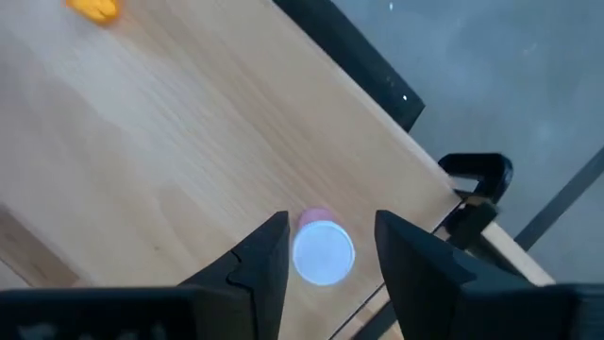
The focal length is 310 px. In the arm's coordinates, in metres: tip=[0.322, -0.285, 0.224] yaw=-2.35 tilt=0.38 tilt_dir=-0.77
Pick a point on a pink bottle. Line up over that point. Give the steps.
Pink bottle: at (322, 250)
Going straight down, the gripper lands at: (325, 203)
Gap right in the picture ≈ -0.004 m
Gap up in the picture ≈ -0.014 m
Picture right, in the arm's axes = (cos(yaw), sin(yaw)) = (cos(-2.35), sin(-2.35)) = (-0.703, -0.711)
Picture up, in the arm's axes = (-sin(yaw), cos(yaw)) = (0.711, -0.703)
Move = gap right × picture right + gap up × picture up = -0.004 × (-0.703, -0.711) + (-0.014) × (0.711, -0.703) = (-0.007, 0.013) m
Target = tip + move = (0.322, -0.285) + (-0.007, 0.013) = (0.315, -0.272) m
Distance to move = √((-0.007)² + 0.013²) = 0.015 m
Lined up to begin with (within 0.02 m)? 0.015 < 0.02, so yes
